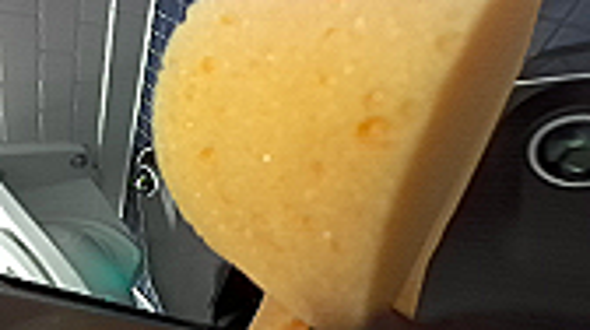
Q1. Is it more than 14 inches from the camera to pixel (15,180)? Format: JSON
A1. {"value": true}

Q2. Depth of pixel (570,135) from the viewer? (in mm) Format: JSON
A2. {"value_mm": 216}

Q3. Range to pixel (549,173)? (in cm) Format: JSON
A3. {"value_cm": 23.0}

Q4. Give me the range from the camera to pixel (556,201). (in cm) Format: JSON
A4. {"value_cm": 23.4}

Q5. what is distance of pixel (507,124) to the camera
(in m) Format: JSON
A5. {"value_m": 0.238}

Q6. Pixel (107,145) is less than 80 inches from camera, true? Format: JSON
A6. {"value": true}

